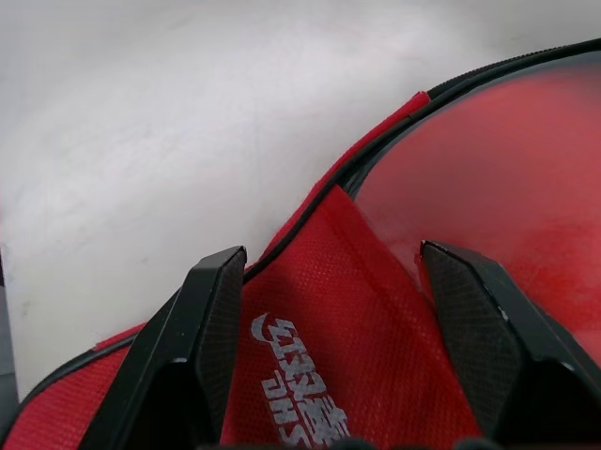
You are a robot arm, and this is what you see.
[request] Between the white logo at (313, 386) and point (106, 135), which is further from where the shot was taken?
[reply] Point (106, 135).
[request] Quick one: point (480, 301) nearer the lens than point (98, 235)? (Y/N)
[reply] Y.
[request] Please compare point (135, 192) and point (348, 230) and say which is nearer to the camera.
[reply] Point (348, 230).
